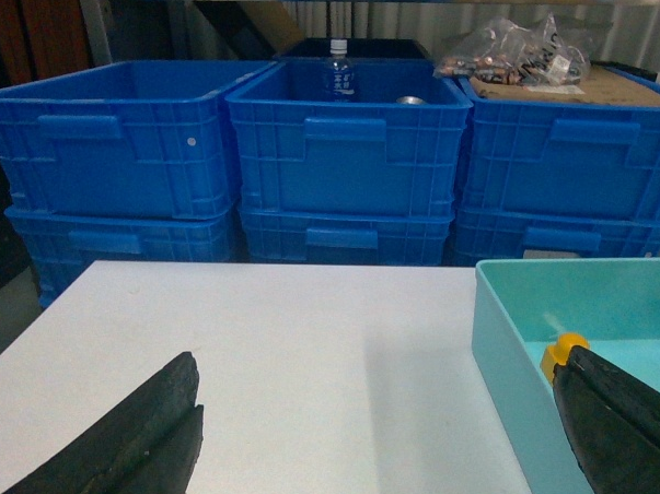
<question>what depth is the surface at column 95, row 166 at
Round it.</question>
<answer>about 23 inches</answer>
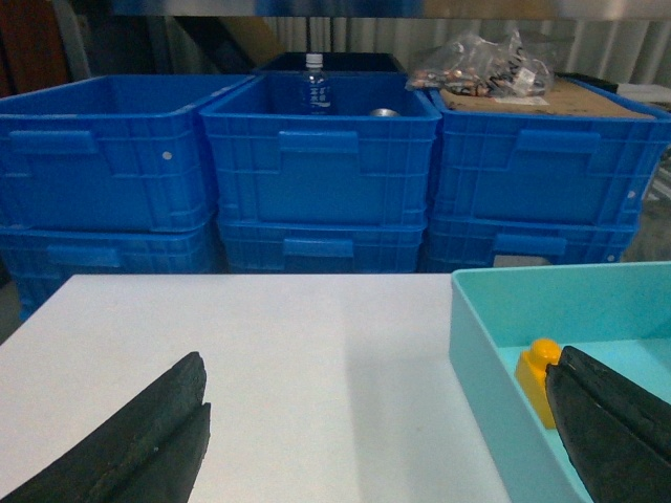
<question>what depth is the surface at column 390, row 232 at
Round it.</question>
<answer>about 24 inches</answer>
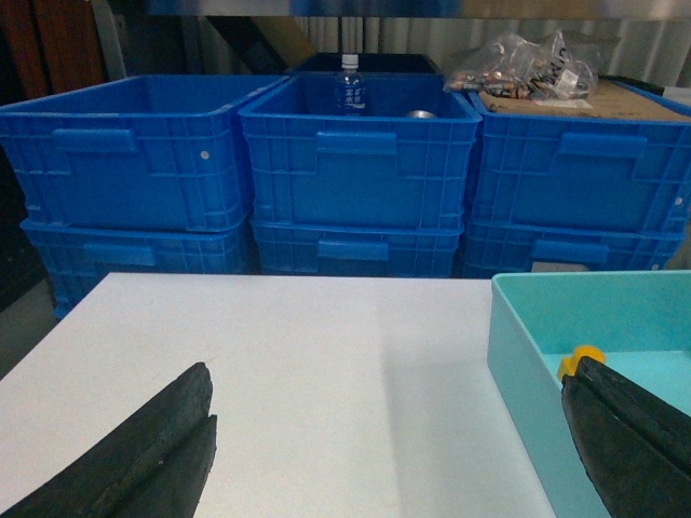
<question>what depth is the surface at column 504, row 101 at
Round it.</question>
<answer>about 28 inches</answer>
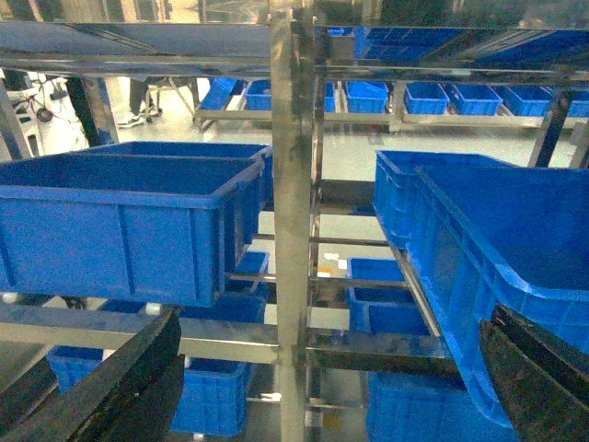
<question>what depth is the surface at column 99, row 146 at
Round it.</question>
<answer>about 36 inches</answer>
